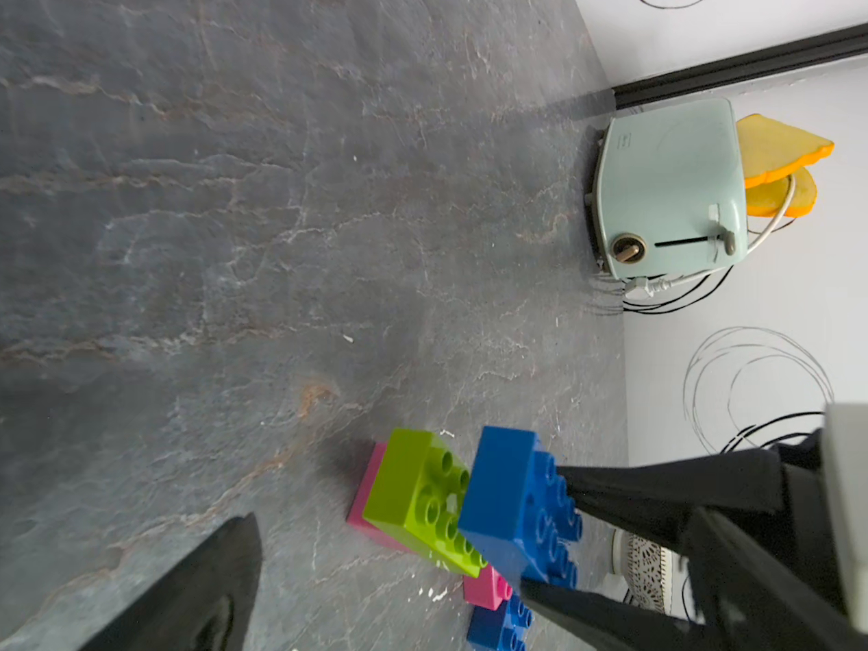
A rope from the camera is just long enough to reach the pink brick seen at (486, 591). Would it reach the lime oblong studded brick seen at (417, 494) too? -> yes
A shout from the camera bounces off each object. Which of the pink brick seen at (486, 591) or the lime oblong studded brick seen at (417, 494) sends its echo back slower? -> the pink brick
